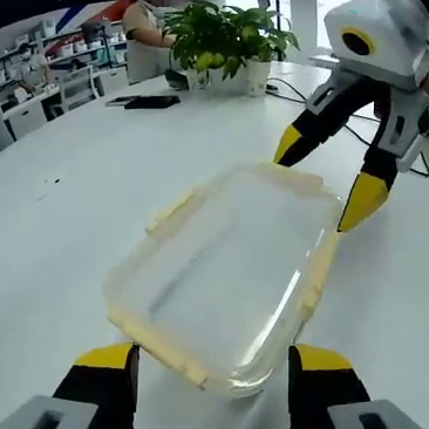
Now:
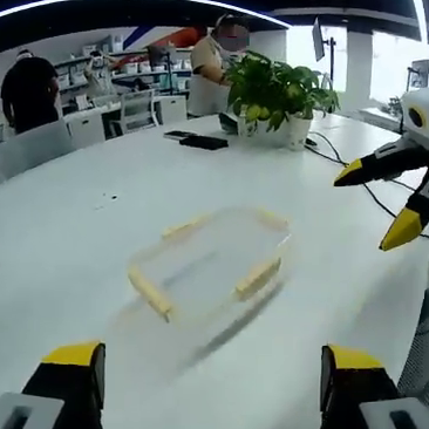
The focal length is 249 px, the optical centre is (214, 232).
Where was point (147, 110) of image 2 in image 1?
[87, 88]
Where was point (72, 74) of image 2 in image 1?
[7, 69]
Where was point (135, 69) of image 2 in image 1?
[71, 50]
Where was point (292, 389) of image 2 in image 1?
hidden
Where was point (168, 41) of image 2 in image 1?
[102, 16]
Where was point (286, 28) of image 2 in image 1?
out of view
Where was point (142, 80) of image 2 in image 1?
[79, 60]
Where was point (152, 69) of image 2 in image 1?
[89, 47]
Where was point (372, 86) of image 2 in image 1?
[319, 35]
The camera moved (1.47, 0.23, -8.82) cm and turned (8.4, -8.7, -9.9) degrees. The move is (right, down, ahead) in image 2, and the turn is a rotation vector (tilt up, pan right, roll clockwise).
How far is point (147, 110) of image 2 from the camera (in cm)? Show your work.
Same point in image 1: (87, 88)
Lens distortion: too large to triangulate
Estimated depth ~ 297.5 cm
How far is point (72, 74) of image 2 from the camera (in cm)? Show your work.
Same point in image 1: (7, 69)
Lens distortion: too large to triangulate
Estimated depth ~ 407.5 cm
